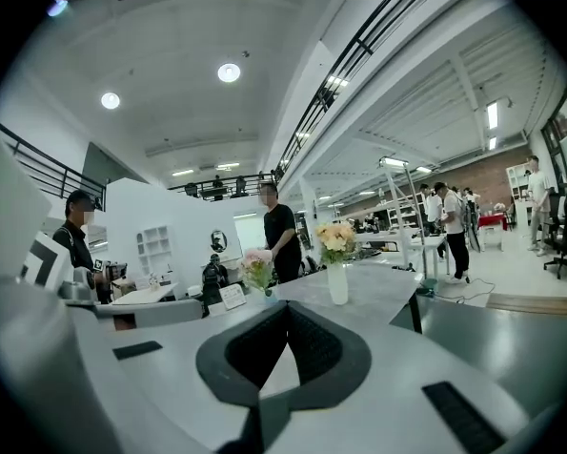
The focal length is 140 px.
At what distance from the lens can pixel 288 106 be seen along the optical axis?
3780mm

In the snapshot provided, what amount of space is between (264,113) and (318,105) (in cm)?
349.2

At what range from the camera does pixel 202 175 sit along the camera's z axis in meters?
7.647

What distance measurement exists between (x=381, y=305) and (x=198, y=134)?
7554 millimetres

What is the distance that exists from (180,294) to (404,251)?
4.438 meters

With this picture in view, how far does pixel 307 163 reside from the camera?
301.8cm

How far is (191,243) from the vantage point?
327.7 centimetres

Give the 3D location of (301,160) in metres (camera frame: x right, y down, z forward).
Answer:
(0.412, -1.539, 3.154)

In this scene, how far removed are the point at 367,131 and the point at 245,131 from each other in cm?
549.1

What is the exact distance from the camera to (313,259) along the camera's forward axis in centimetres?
351.3

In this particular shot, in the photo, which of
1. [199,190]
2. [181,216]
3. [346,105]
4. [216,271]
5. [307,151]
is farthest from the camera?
[199,190]

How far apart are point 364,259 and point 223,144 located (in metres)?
7.411

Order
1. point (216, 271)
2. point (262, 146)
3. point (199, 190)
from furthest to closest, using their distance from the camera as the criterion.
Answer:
point (262, 146) > point (199, 190) > point (216, 271)

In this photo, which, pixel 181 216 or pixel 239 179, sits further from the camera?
pixel 239 179

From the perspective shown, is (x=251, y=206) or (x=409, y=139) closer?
(x=409, y=139)

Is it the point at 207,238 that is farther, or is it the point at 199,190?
the point at 199,190

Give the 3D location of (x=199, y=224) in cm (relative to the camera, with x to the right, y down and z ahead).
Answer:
(-217.4, -7.1, 344.6)

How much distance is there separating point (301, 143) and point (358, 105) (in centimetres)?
233.0

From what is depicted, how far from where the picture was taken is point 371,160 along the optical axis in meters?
3.447

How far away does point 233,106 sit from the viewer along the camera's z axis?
168.07 inches

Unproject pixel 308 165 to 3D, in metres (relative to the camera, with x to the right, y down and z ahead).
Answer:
(0.540, -1.361, 3.013)

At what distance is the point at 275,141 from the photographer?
547.5 centimetres

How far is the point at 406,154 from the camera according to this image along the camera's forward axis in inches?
112.22
